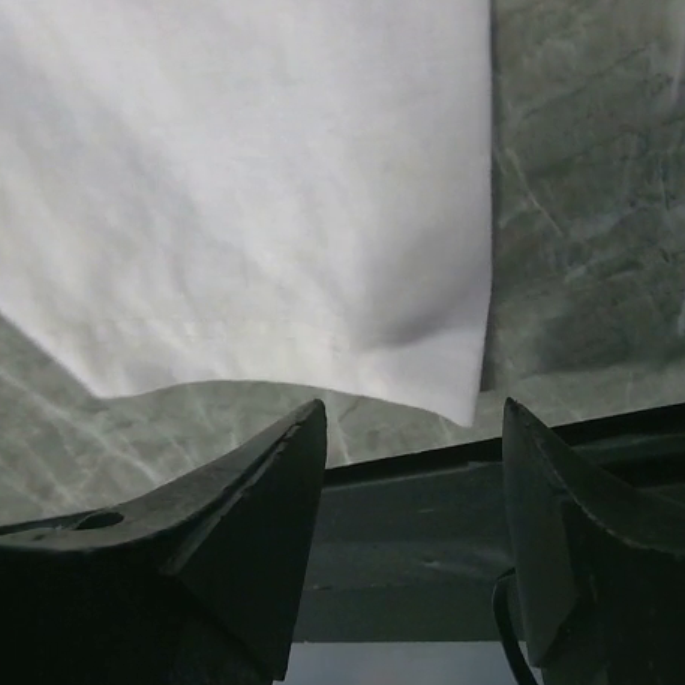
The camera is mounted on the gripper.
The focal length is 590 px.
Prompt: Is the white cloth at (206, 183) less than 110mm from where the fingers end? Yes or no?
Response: Yes

